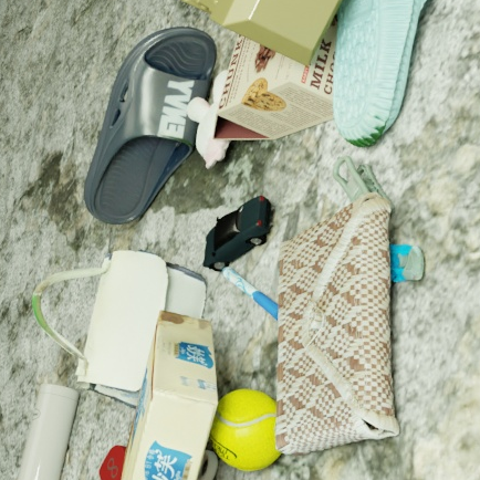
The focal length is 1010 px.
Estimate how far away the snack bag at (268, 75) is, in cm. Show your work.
Opposite edges: (218, 98), (333, 98)
True size across the view ≈ 11.1 cm
Size in pixels = 333 - 218 = 115 px
Distance from the camera = focal length · true size / size in pixels = 1010 · 11.1 / 115 = 97.5 cm
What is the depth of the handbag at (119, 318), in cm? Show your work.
Opposite edges: (173, 263), (80, 386)
True size across the view ≈ 15.6 cm
Size in pixels = √((173 - 80)² + (386 - 263)²) = 154 px
Distance from the camera = focal length · true size / size in pixels = 1010 · 15.6 / 154 = 102.3 cm
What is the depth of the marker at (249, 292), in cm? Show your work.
Opposite edges: (223, 268), (278, 314)
True size across the view ≈ 6.8 cm
Size in pixels = √((278 - 223)² + (314 - 268)²) = 72 px
Distance from the camera = focal length · true size / size in pixels = 1010 · 6.8 / 72 = 95.4 cm
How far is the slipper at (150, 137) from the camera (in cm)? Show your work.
Opposite edges: (179, 27), (121, 224)
True size across the view ≈ 24.5 cm
Size in pixels = √((179 - 121)² + (224 - 27)²) = 205 px
Distance from the camera = focal length · true size / size in pixels = 1010 · 24.5 / 205 = 120.7 cm
